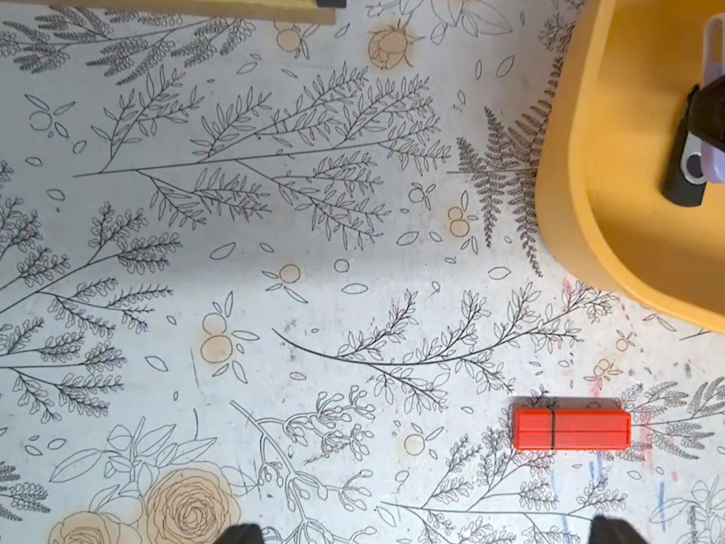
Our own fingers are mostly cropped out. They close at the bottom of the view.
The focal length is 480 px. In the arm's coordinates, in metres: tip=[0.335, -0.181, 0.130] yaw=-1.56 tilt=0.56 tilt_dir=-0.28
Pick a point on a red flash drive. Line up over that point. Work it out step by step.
Red flash drive: at (546, 428)
Spot straight below the gripper: (370, 409)
Error right in the image ≈ 0.078 m
Error up in the image ≈ -0.009 m
Image right, in the arm's axes = (cos(yaw), sin(yaw)) = (cos(-1.56), sin(-1.56)) = (0.011, -1.000)
Image up, in the arm's axes = (-sin(yaw), cos(yaw)) = (1.000, 0.011)
Move = error right × image right + error up × image up = 0.078 × (0.011, -1.000) + (-0.009) × (1.000, 0.011) = (-0.008, -0.078) m
Goal = tip + move = (0.335, -0.181) + (-0.008, -0.078) = (0.327, -0.259) m
Distance to move = √((-0.008)² + (-0.078)²) = 0.078 m
Lined up already (within 0.02 m)? 0.078 ≥ 0.02, so no
